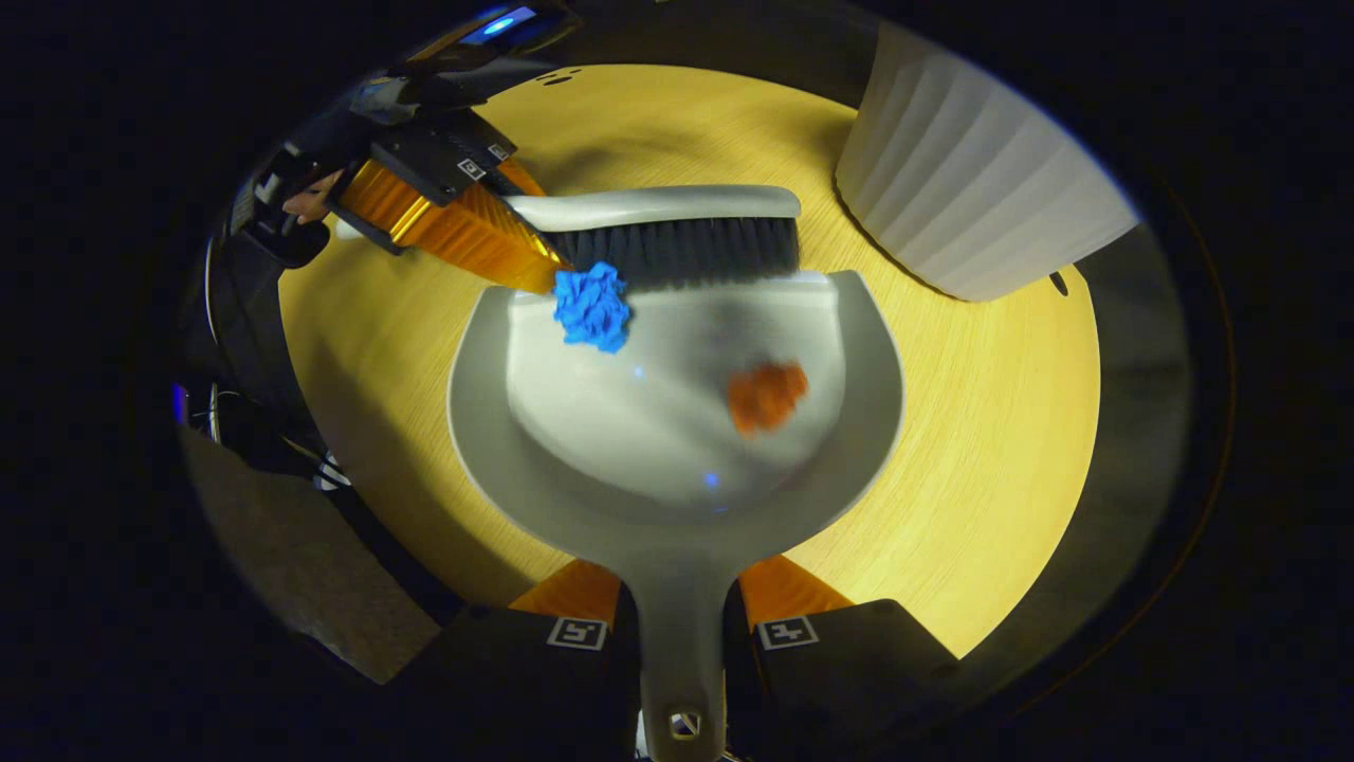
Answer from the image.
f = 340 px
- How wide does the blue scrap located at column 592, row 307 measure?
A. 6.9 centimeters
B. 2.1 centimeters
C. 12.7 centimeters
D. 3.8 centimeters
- D
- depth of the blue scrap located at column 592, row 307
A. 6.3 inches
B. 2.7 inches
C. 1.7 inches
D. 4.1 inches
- A
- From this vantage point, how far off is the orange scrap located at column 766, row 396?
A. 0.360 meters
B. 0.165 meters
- B
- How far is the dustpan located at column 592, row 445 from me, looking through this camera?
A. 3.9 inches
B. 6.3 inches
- B
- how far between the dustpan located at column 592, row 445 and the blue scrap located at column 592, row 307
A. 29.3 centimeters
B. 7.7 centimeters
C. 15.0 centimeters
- B
